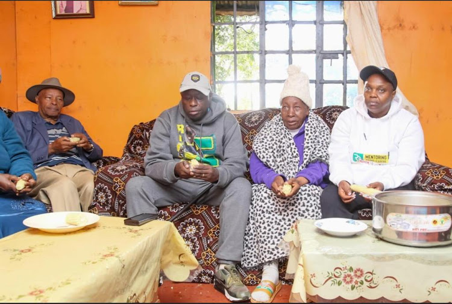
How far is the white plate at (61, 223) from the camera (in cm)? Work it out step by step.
Edge pixels: (22, 221), (98, 221)
Real span ~ 31.0 cm
Apparent span = 98 - 22 = 76 px
Focal length ~ 390 px
Depth = focal length * real span / apparent span = 390 * 31.0 / 76 = 159.1 cm
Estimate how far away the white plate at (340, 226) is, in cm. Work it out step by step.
Edge pixels: (315, 226), (367, 226)
Real span ~ 21.2 cm
Apparent span = 367 - 315 = 52 px
Depth = focal length * real span / apparent span = 390 * 21.2 / 52 = 159.0 cm
